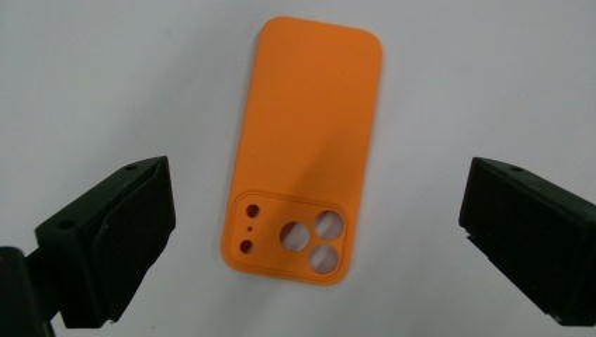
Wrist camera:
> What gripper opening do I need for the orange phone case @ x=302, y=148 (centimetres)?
approx. 7.3 centimetres
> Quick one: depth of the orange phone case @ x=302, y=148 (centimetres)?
approx. 17.6 centimetres
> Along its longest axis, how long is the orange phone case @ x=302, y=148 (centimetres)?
approx. 14.9 centimetres
